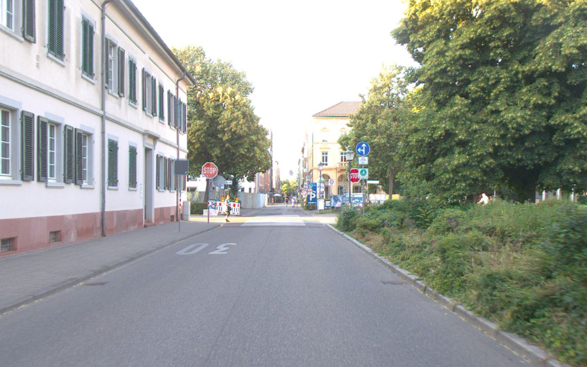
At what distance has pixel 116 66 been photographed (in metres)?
23.5

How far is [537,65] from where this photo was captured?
79.1ft

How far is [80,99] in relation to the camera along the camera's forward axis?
758 inches

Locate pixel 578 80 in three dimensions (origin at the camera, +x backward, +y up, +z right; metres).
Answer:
(-23.54, 3.79, 11.03)

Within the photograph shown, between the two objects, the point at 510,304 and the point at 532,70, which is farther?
the point at 532,70

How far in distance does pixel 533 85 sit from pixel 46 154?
18163 mm

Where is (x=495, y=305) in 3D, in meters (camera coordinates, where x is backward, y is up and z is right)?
(-7.50, -1.44, 2.50)

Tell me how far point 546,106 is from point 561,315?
19714mm

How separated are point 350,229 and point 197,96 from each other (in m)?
30.0

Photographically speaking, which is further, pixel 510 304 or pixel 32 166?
pixel 32 166

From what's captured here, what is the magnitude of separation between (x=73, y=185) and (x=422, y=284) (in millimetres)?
11957

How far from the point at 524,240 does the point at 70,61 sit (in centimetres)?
1360

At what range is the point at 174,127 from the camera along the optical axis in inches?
1375

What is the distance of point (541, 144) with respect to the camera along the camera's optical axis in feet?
80.4

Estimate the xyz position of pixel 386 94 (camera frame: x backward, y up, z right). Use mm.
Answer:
(-67457, 9344, 10205)

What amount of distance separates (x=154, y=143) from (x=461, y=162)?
14.5 m

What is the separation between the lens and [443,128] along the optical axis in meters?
24.5

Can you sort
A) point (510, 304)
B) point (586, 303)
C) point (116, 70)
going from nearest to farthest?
point (586, 303), point (510, 304), point (116, 70)

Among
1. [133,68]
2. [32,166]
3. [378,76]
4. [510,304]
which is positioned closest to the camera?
[510,304]

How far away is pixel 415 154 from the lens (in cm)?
2666

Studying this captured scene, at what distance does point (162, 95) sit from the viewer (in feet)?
104

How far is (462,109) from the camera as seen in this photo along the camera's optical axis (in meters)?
24.6

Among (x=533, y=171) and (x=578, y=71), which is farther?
(x=533, y=171)
